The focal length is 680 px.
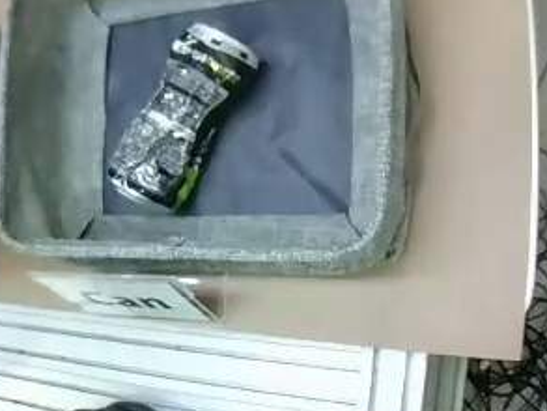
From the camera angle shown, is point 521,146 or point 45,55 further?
point 45,55

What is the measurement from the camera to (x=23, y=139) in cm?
50.3

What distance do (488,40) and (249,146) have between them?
0.614ft

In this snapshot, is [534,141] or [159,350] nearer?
[534,141]

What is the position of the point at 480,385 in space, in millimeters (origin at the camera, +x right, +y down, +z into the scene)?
(392, 322, 1193)

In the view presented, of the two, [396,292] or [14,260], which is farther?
[14,260]

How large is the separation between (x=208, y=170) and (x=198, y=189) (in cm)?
1.6

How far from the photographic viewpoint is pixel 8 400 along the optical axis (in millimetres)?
723

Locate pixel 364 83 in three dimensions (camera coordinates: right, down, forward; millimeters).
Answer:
(64, -84, 460)

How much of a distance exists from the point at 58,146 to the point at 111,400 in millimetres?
291

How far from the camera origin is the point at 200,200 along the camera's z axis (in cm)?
50.0

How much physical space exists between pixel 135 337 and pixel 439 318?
0.351 meters

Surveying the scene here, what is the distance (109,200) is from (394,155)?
0.807 feet

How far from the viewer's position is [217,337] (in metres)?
0.640

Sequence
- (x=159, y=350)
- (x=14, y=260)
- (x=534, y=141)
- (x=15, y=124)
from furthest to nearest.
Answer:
(x=159, y=350)
(x=14, y=260)
(x=15, y=124)
(x=534, y=141)

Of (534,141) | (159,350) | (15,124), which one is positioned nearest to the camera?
(534,141)

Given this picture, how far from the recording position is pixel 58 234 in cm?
51.5

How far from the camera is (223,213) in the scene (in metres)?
0.492

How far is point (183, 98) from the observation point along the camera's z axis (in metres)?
0.465

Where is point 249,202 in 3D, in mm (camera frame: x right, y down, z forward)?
(-17, -2, 487)

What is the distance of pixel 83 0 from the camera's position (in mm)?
537

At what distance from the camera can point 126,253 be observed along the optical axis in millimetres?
430

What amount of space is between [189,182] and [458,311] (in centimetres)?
20.8
